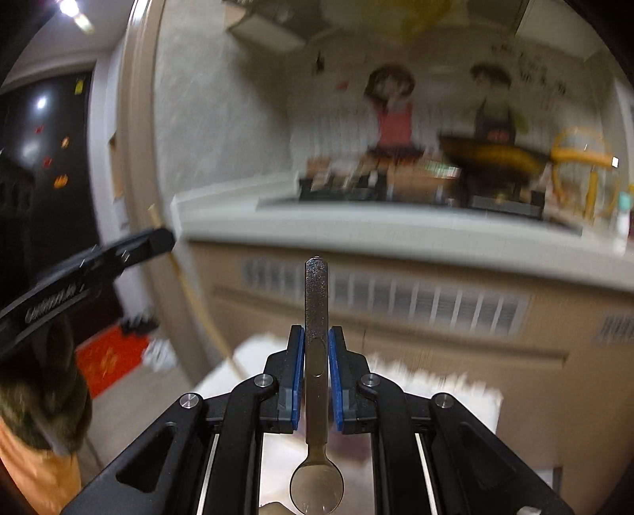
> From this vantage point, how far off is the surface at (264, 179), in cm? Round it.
Around 86 cm
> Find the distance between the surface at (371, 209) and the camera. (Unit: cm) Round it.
Around 36 cm
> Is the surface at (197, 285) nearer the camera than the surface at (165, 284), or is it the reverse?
The surface at (165, 284)
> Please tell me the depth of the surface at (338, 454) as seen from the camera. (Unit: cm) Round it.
Around 31 cm
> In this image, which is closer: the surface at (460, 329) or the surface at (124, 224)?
The surface at (460, 329)
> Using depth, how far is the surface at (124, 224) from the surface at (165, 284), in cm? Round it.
Around 131 cm
